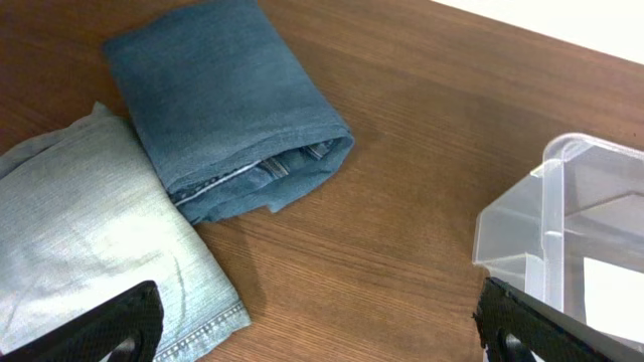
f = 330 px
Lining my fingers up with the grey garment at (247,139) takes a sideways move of 0.071 metres to the left.
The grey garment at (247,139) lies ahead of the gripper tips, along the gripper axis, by 0.219 metres.
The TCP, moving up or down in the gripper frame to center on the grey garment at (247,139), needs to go 0.026 metres down.
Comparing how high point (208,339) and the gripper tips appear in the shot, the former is lower.
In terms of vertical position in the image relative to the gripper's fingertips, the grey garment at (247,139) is further up.
